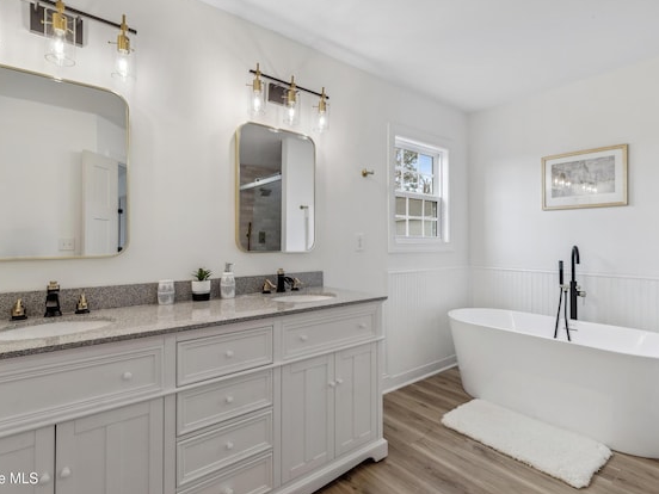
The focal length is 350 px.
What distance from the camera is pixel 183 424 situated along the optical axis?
1317 mm

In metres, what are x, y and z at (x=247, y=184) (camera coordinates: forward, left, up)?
(2.09, 0.49, 0.37)

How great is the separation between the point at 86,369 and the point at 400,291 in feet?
7.78

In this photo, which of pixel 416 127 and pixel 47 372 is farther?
pixel 416 127

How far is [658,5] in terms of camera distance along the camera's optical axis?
2.09 m

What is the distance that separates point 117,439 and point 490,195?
3.58m

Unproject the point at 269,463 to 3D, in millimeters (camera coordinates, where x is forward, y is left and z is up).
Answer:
(1562, 271, -965)

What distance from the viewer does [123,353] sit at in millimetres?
1186

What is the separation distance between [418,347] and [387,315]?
0.55 metres

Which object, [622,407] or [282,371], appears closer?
[282,371]

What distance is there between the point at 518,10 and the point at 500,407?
259 cm

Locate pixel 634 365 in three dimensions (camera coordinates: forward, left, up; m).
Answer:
(2.07, -1.70, -0.66)

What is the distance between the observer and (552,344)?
7.80 feet

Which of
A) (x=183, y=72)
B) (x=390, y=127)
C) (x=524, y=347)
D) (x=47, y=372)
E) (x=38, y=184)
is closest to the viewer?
(x=47, y=372)

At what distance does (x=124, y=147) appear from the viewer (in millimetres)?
1662

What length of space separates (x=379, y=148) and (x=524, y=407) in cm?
216

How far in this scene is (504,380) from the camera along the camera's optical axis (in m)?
2.62

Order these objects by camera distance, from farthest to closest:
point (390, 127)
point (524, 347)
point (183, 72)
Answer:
1. point (390, 127)
2. point (524, 347)
3. point (183, 72)

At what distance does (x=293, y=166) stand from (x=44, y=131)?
51.1 inches

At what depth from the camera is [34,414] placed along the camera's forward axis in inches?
40.4

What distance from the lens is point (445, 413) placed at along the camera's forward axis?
258cm

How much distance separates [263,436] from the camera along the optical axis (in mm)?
1540

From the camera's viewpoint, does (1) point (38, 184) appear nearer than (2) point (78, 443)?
No
